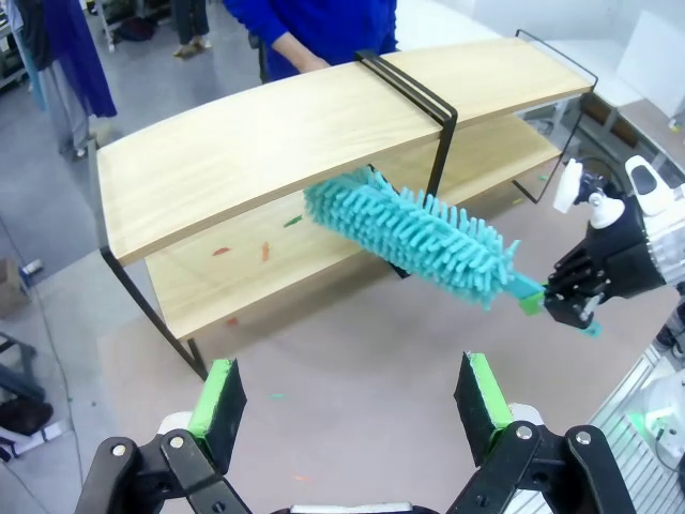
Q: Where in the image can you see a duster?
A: x=413, y=231
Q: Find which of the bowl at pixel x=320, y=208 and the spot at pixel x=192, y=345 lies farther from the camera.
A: I can't see the bowl here.
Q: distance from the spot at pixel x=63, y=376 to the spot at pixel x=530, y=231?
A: ~183.8 centimetres
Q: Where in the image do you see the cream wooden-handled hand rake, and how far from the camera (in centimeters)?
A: I don't see any cream wooden-handled hand rake in this image.
